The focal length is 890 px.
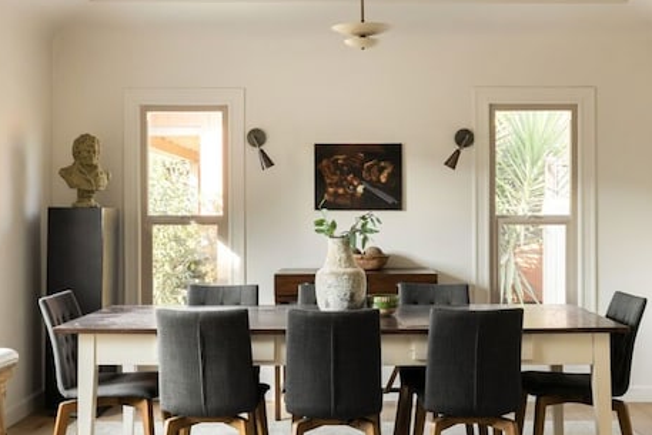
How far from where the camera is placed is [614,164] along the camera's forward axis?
644cm

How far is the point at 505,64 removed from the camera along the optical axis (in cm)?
649

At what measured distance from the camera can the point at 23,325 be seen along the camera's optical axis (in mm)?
6064

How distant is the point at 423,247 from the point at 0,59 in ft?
10.2

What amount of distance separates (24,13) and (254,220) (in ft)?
6.81

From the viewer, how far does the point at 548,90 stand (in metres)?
6.46

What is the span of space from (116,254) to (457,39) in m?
2.93

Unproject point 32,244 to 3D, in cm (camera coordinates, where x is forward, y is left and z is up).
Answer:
(622, 202, -19)

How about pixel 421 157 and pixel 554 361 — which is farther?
pixel 421 157

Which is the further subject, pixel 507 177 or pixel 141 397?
pixel 507 177

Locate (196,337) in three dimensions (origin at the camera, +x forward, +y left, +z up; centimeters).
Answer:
(381, 55, -51)

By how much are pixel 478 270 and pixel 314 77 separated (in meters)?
1.85

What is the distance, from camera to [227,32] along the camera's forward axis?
6.49 metres

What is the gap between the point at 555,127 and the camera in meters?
6.51

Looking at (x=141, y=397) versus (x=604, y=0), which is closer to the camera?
(x=141, y=397)

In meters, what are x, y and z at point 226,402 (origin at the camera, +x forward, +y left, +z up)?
(3.85, 0.43, -0.80)

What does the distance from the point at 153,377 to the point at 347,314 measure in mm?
1345

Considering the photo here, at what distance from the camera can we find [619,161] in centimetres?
644

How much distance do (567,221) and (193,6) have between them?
3.08 metres

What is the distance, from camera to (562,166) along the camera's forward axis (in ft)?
21.4

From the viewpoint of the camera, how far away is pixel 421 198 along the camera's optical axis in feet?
21.3
